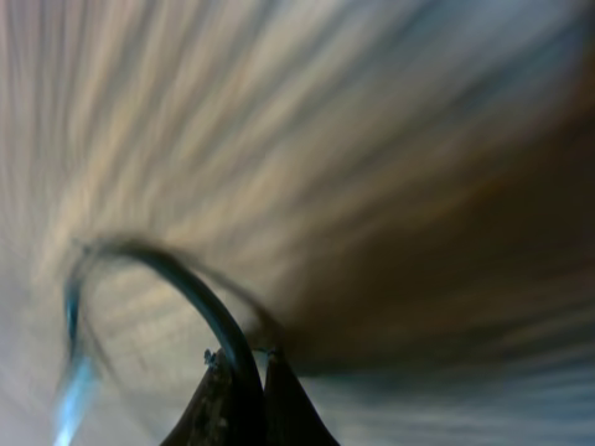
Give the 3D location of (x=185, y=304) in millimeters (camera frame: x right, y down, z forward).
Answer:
(-28, 20, 99)

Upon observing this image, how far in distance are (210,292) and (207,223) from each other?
0.021 m

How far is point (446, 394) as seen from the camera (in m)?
0.075

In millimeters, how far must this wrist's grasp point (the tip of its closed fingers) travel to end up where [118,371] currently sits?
108

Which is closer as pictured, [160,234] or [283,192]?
[283,192]

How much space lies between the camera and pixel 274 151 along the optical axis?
0.061 meters

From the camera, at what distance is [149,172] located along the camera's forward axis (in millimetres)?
79

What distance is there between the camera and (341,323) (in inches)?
2.99

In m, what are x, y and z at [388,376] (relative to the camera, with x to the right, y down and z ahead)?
(0.017, 0.029, 0.079)

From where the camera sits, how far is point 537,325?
0.188 feet

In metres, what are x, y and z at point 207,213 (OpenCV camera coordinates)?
(-0.017, -0.002, 0.075)

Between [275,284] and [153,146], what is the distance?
35 mm

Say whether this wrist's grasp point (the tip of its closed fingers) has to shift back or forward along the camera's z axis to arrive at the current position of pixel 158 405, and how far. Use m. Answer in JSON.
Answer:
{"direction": "forward", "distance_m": 0.074}

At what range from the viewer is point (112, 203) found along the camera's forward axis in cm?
9.2

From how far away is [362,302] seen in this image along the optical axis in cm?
7.1

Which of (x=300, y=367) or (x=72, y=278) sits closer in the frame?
(x=300, y=367)

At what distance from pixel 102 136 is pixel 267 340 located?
5.6cm

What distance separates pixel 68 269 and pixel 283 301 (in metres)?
0.091

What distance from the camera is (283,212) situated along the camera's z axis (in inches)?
2.59

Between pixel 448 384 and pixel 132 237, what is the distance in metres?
0.074

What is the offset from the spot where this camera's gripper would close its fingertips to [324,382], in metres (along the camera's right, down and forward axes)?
(0.014, 0.001, -0.004)

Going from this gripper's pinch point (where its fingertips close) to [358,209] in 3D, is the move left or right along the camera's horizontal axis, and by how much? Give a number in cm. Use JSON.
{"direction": "right", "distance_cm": 1.7}

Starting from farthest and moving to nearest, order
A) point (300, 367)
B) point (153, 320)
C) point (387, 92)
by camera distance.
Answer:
point (153, 320) > point (300, 367) > point (387, 92)

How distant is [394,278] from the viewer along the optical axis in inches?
2.53

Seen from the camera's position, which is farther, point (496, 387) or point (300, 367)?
point (300, 367)

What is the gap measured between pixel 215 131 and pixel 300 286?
3.1cm

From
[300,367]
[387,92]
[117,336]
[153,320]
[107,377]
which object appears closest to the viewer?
[387,92]
